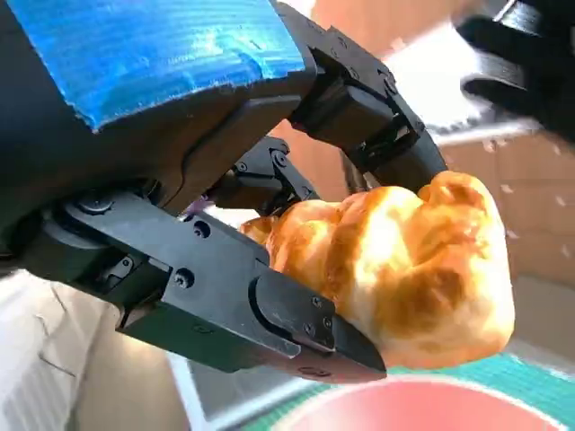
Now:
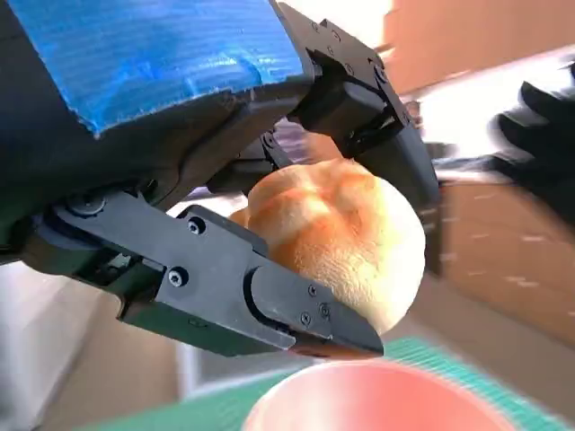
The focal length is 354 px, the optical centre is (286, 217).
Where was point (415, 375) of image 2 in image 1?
[443, 384]
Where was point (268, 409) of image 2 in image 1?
out of view
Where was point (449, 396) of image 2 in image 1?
[492, 404]
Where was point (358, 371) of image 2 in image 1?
[373, 394]
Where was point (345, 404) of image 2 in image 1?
out of view
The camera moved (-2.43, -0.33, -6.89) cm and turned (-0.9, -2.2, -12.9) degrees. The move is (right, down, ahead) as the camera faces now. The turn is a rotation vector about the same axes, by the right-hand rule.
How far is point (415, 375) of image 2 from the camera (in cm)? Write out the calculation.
Match in image 1: (443, 384)
Lens distortion: small
Without the rotation = (443, 384) rotated by (0.9, 2.2, 12.9) degrees = (417, 412)
Parallax in y = 412 - 375 = 37 px
Pixels from centre = 412 - 217 = 195 px
Depth = (focal length * move down - pixels from centre * move ahead) / parallax = (354 * (-0.33) - 195 * (-6.89)) / 37 = (-116.82 - (-1343.55)) / 37 = 1226.73 / 37 = 33.2 cm
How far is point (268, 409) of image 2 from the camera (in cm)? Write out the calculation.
Match in image 1: out of view, so can't triangulate
Depth ≈ 27.6 cm
